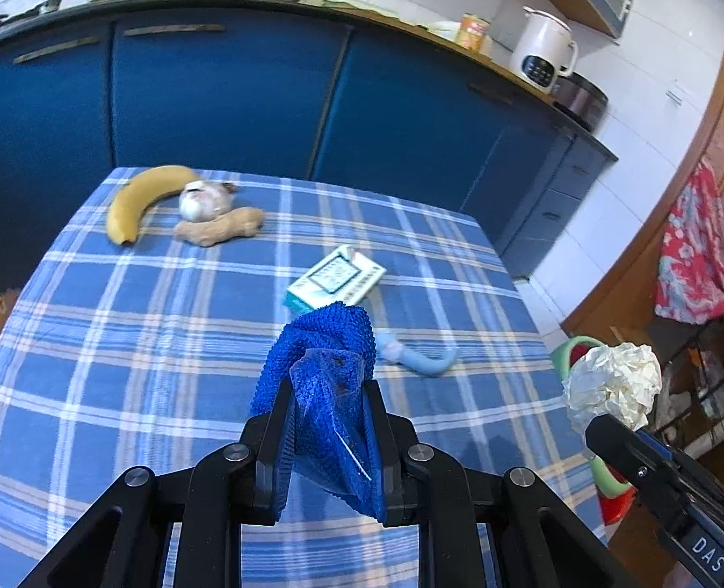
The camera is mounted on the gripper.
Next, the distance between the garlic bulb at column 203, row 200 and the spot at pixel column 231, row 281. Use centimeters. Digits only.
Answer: 9.7
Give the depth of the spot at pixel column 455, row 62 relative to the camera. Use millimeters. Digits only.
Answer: 538
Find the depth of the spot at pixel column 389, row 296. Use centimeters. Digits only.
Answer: 32.1
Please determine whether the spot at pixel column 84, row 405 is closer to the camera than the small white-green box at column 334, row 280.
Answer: yes
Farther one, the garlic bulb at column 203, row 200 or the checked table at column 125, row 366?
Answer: garlic bulb
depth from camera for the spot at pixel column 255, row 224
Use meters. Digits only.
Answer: 0.312
